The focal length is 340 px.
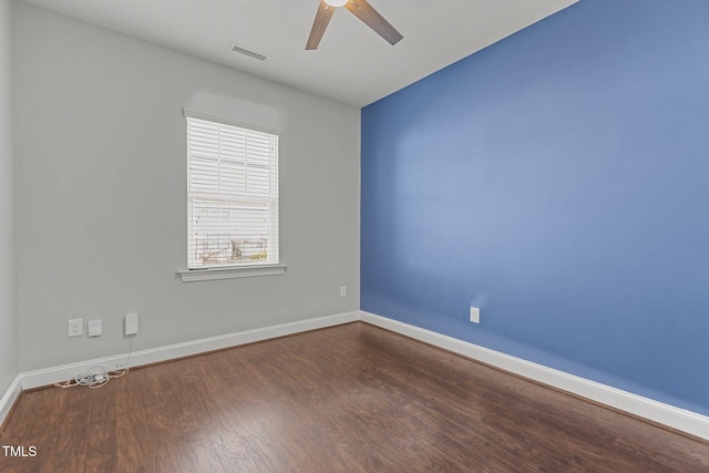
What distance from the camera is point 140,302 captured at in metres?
2.69

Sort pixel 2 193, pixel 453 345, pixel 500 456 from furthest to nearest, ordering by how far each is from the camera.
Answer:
1. pixel 453 345
2. pixel 2 193
3. pixel 500 456

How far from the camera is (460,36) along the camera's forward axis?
263 centimetres

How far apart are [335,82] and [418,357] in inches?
109

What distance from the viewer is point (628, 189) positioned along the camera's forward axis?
6.81 ft

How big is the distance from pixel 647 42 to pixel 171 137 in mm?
3392

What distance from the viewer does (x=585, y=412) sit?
2.04 m

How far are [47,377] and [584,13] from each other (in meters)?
4.39

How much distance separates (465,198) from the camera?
3012mm

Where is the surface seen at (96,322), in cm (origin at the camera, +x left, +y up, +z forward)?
(192, -64, 250)

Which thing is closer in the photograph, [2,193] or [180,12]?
[2,193]

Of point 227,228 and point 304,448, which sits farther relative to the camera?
point 227,228

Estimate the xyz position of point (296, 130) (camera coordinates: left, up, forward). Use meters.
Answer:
(0.62, 1.13, 3.56)

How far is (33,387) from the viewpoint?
227 cm

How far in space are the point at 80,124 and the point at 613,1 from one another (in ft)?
12.1

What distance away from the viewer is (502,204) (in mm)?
2738

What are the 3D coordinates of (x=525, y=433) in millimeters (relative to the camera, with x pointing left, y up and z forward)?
(-926, -1067, 1816)

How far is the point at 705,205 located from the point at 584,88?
101 centimetres

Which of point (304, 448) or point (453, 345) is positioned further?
point (453, 345)

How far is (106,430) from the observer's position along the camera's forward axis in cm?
181

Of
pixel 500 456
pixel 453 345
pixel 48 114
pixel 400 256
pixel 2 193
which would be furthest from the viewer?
pixel 400 256

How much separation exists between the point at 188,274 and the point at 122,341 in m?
0.68

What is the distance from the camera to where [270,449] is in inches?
65.6
